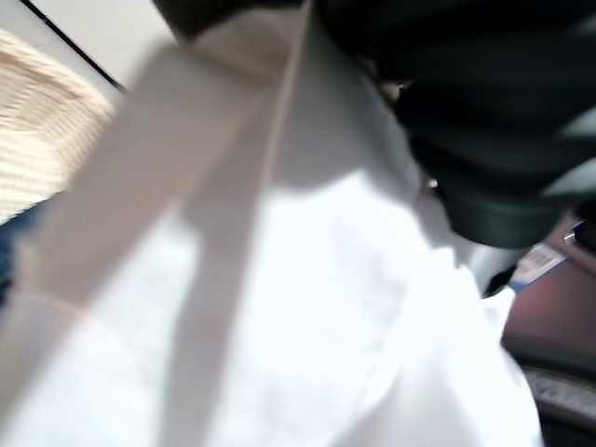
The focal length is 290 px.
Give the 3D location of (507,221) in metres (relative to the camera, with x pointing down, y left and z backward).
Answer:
(-0.005, -0.057, -0.082)

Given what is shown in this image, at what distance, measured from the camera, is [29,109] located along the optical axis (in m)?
0.248

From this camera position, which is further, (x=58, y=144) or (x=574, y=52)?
(x=58, y=144)

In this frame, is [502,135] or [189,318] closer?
[502,135]

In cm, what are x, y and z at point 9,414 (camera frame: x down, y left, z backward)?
(4.9, 8.3, -8.0)

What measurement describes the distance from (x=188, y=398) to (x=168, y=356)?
0.015 m

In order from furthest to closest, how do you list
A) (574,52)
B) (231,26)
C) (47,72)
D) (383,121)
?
1. (47,72)
2. (231,26)
3. (383,121)
4. (574,52)

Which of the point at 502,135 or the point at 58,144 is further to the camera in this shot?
the point at 58,144

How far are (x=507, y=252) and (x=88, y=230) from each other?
15.9cm

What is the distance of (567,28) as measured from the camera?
0.037 meters

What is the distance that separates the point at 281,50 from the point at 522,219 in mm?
82

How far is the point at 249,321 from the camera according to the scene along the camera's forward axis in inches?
3.73

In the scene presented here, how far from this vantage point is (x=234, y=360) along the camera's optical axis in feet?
0.280

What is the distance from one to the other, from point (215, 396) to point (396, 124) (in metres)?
0.092

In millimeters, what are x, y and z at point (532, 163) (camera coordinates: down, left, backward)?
(-16, -48, -61)

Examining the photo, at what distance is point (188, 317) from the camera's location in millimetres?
90

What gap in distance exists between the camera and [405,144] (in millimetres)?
75

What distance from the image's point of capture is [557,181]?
0.067 metres

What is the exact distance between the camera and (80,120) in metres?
0.279

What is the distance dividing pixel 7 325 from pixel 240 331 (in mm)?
79

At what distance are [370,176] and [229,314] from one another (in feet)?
0.196

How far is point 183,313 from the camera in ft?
0.298

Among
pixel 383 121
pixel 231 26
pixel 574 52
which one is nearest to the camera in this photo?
pixel 574 52
